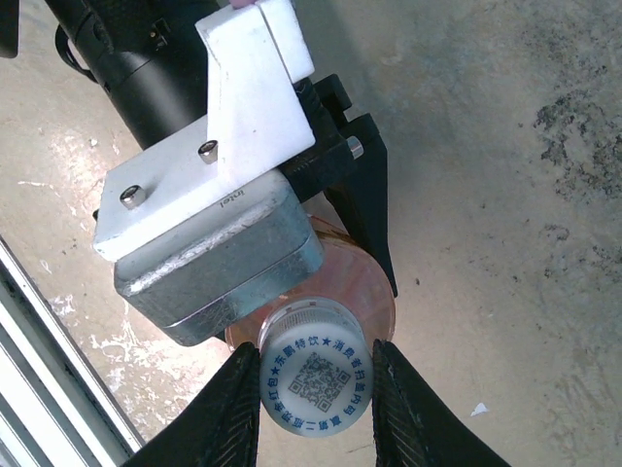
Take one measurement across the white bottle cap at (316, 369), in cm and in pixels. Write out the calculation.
Real span ~ 3.5 cm
Edges: (316, 297), (316, 437)
Apparent span = 437 - 297 = 140 px
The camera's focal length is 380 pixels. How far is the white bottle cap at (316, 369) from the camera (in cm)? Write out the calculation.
Depth = focal length * real span / apparent span = 380 * 3.5 / 140 = 9.5 cm
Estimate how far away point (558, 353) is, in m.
0.299
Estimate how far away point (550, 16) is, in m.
0.273
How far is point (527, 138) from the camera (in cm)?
28.1
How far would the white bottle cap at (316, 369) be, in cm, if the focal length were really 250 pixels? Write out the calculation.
Depth = focal length * real span / apparent span = 250 * 3.5 / 140 = 6.2 cm
